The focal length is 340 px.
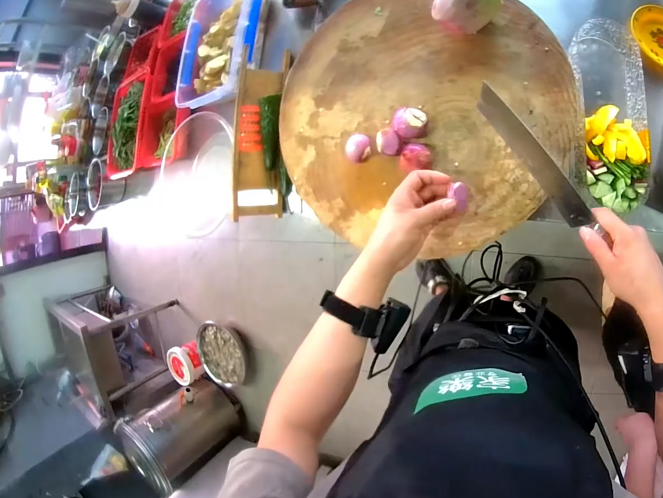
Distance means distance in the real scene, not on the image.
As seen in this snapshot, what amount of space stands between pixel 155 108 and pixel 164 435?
1604 mm

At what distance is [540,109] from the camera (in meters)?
0.38

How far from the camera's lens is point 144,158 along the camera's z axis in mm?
840

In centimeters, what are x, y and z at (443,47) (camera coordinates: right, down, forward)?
(14.6, -31.1, 43.6)

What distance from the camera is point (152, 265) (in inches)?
90.59

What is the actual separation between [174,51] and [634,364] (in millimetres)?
1250

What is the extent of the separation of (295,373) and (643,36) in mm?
768

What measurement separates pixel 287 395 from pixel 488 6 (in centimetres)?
54.2

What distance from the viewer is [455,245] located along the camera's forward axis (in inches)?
18.20

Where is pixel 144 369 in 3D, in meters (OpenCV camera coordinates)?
(-1.556, 0.867, 2.313)

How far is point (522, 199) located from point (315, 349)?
33.2 centimetres

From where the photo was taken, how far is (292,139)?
0.56 meters

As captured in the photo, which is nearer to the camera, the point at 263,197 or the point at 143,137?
the point at 263,197

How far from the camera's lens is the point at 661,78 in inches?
12.80

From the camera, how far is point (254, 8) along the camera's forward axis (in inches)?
23.71

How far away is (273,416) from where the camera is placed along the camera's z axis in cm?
35.0

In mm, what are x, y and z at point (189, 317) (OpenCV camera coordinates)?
(-979, 421, 2124)

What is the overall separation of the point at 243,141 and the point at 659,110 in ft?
2.51

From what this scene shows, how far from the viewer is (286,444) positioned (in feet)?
1.09
